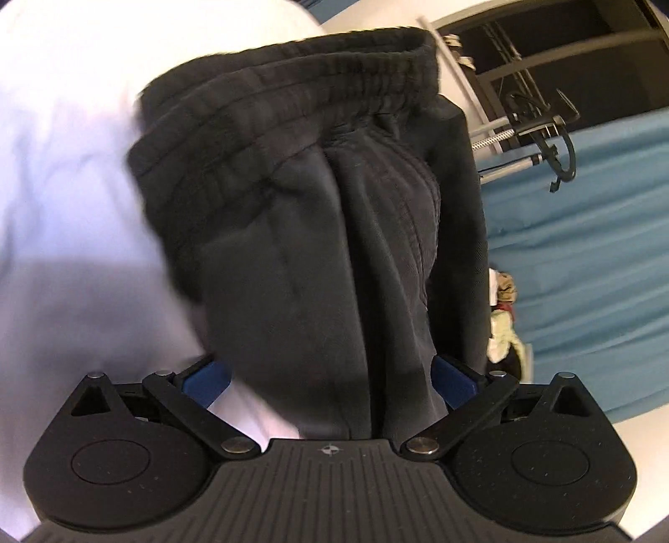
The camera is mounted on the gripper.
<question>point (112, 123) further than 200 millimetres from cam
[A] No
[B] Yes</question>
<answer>A</answer>
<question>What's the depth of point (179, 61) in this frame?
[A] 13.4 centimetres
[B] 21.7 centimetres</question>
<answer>A</answer>
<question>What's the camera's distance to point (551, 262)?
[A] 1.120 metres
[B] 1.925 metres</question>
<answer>A</answer>
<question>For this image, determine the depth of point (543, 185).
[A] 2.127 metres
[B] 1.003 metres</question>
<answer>B</answer>
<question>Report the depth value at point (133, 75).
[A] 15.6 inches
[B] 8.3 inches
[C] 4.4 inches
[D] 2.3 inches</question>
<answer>C</answer>
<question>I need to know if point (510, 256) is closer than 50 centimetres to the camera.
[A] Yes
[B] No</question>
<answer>B</answer>
